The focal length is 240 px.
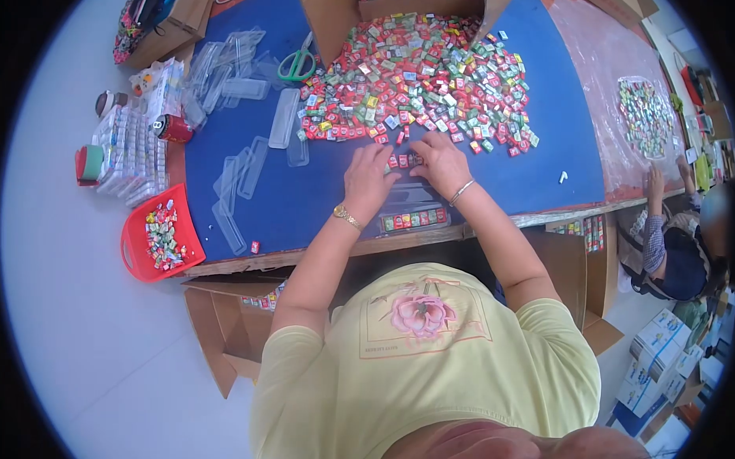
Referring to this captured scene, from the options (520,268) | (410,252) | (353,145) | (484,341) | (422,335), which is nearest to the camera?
(484,341)

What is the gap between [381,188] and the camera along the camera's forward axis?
0.409m

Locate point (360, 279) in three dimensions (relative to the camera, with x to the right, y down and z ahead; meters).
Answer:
(-0.013, 0.095, 0.461)

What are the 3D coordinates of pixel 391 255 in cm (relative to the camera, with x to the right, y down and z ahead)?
(5.3, 5.9, 54.6)

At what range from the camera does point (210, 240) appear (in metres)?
0.528

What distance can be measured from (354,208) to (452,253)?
26.2cm

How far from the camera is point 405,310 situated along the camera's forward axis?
0.278 metres

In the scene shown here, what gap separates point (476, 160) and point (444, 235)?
0.566ft

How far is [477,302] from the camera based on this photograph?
268 millimetres

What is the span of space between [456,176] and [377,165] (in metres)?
0.134

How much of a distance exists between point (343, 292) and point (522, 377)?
1.048 feet

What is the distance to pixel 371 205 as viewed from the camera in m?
0.406

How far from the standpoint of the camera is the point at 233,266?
1.678ft

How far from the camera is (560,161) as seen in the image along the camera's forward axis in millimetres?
424

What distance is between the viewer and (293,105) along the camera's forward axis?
1.516 feet

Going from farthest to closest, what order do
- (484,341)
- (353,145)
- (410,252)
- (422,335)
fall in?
(410,252)
(353,145)
(422,335)
(484,341)

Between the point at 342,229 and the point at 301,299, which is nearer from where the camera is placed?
the point at 301,299

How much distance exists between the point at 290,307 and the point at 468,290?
259mm

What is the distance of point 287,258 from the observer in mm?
483

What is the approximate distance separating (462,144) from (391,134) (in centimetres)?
14.7

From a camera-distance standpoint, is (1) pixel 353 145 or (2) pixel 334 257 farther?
(1) pixel 353 145

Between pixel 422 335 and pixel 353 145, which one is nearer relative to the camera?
pixel 422 335

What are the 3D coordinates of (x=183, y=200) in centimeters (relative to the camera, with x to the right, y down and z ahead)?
(-49.3, -8.1, 51.4)
